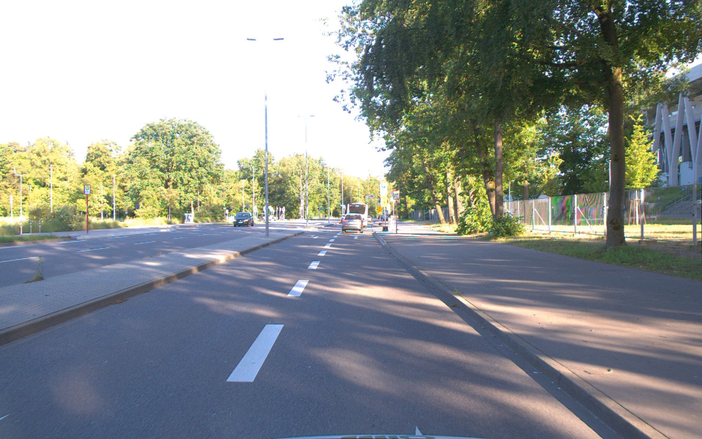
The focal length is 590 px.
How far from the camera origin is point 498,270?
14.4 m

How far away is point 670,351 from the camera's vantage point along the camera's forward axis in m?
6.05

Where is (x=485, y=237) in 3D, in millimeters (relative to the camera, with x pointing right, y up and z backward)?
(6425, -1018, -29582)

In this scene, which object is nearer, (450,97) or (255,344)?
(255,344)

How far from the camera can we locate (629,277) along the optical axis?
12.0m

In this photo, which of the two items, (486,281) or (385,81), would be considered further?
(385,81)

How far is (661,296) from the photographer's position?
30.8 ft

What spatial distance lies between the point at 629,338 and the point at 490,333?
174 centimetres

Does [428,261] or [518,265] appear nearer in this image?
[518,265]

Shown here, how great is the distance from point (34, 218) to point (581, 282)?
4821 centimetres

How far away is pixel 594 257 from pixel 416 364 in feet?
39.2

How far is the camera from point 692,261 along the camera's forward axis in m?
13.8

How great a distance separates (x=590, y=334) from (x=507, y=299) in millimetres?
2892

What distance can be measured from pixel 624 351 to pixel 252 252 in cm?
1782

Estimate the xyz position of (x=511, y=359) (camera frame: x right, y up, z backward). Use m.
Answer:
(1.69, -1.49, -6.43)

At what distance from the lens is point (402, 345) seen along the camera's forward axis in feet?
23.2

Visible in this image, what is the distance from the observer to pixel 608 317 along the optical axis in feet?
26.1

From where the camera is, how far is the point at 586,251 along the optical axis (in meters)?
17.8

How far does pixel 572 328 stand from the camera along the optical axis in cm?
738

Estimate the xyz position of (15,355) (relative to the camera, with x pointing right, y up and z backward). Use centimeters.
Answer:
(-372, -144, -643)

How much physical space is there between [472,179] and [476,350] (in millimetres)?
30457

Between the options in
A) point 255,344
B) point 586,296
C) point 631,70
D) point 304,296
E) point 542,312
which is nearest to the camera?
point 255,344

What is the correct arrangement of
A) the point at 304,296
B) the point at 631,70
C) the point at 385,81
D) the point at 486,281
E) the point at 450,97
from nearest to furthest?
the point at 304,296, the point at 486,281, the point at 385,81, the point at 631,70, the point at 450,97
